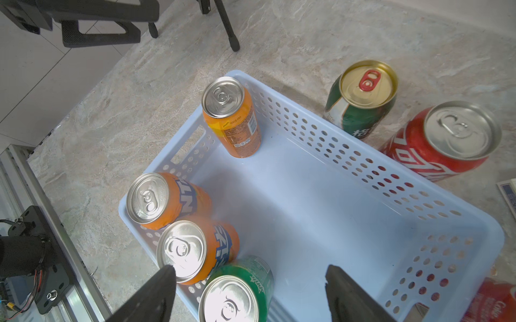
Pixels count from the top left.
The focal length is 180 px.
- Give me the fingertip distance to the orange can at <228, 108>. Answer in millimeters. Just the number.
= 173
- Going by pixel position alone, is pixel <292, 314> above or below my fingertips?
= below
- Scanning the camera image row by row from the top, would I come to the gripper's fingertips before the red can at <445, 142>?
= no
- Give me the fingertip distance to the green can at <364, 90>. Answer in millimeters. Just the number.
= 197
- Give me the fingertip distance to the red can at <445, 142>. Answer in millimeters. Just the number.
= 197
